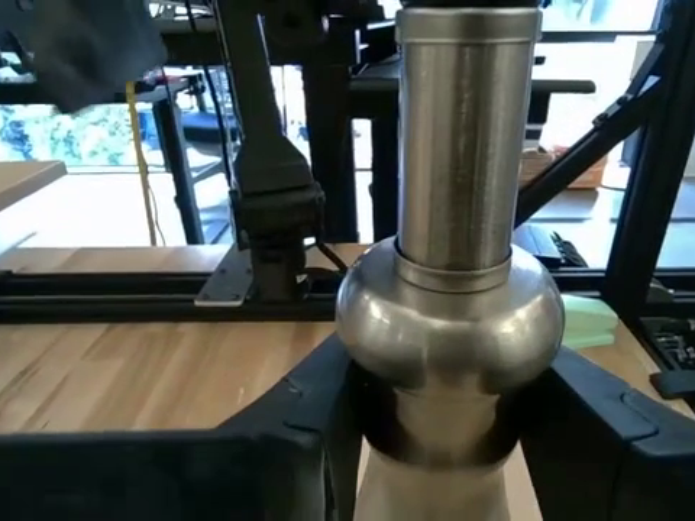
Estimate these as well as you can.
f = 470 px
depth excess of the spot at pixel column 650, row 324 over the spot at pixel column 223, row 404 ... 77 mm.
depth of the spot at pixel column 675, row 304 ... 467 mm.
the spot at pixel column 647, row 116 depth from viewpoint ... 392 mm.
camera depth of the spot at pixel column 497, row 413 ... 83 mm.
